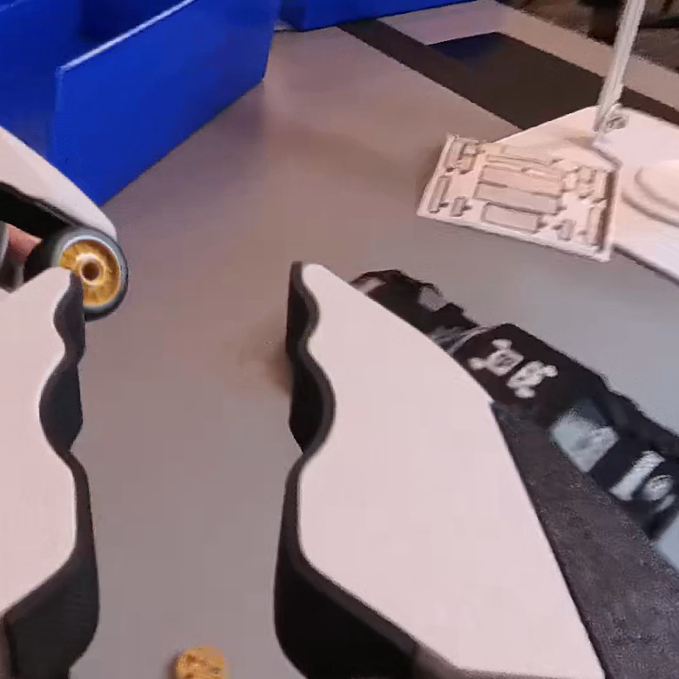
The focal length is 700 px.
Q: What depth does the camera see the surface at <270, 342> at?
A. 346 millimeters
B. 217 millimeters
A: A
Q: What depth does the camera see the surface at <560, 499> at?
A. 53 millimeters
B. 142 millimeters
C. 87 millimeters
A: C
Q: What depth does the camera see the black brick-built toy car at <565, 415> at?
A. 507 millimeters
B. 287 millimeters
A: B
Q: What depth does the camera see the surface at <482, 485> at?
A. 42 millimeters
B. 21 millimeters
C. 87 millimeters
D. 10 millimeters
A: C
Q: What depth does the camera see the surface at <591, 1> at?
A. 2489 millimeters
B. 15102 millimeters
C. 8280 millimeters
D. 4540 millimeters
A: A
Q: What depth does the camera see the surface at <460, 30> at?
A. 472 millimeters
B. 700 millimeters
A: B
